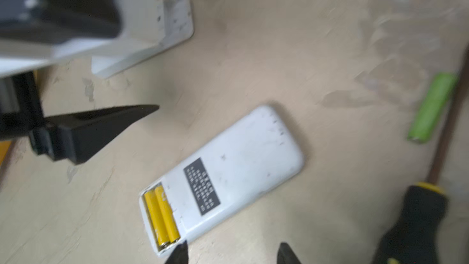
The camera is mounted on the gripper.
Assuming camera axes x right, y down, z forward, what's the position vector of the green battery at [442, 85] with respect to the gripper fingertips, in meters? [0.133, -0.079, 0.040]
